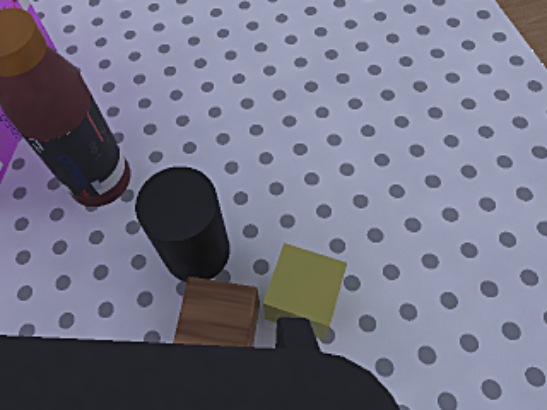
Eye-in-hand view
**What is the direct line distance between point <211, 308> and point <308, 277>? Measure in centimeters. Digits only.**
5.3

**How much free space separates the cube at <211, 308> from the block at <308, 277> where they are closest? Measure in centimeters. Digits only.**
0.4

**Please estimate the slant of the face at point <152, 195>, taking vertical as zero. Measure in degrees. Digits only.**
90

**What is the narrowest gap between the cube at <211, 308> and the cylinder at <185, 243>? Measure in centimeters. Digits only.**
0.7

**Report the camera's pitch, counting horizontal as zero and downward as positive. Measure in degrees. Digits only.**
65

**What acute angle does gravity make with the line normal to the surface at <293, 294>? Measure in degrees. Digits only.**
0

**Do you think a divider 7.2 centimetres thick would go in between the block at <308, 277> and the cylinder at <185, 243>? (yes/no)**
No

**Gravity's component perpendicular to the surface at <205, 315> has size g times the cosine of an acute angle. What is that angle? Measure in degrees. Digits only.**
0

